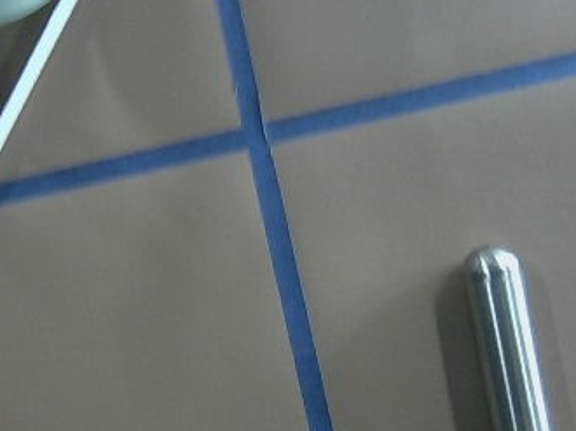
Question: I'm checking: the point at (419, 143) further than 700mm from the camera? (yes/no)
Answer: no

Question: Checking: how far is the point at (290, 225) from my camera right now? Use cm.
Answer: 34cm

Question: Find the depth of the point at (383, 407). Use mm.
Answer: 348mm

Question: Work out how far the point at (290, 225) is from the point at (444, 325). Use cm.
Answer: 8cm

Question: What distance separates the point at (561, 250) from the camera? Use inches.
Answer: 14in

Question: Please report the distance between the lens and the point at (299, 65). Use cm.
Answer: 34cm

